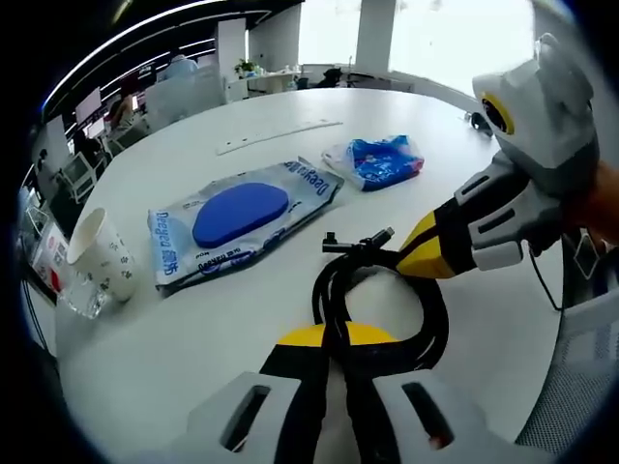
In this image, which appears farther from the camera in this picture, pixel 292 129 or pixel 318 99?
pixel 318 99

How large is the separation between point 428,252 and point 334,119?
45.1 cm

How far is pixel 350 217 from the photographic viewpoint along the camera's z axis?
0.216 meters

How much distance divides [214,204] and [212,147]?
232mm

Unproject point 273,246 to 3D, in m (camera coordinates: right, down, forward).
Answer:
(-0.051, 0.007, 0.185)

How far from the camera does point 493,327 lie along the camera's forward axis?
0.132 metres

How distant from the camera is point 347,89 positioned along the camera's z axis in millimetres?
895

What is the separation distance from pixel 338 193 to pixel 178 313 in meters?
0.215

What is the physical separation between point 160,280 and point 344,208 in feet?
0.673

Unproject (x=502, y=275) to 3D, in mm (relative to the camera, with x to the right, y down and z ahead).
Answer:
(202, 44, 170)

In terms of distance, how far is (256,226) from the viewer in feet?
0.636

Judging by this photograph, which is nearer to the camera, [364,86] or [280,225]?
[280,225]

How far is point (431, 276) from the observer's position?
0.133 metres

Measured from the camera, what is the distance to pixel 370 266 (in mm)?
167

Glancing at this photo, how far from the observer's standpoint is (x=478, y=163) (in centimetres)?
37.1

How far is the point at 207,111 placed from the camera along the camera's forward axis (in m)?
0.615

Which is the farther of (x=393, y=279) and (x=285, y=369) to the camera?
(x=393, y=279)

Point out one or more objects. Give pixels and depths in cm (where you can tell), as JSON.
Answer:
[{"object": "coiled black cable", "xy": [427, 329]}, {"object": "white table", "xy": [174, 338], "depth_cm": 11.7}, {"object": "blue tissue pack", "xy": [382, 159], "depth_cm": 27.9}, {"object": "thin white strip", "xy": [276, 137], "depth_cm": 35.9}, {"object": "mesh chair", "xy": [580, 387]}, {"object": "paper cup", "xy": [97, 256]}]
